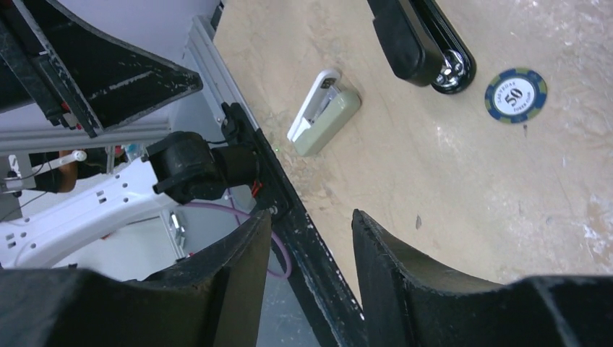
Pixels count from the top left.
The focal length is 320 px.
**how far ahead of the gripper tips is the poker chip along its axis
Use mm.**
119 millimetres

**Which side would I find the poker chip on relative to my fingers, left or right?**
right

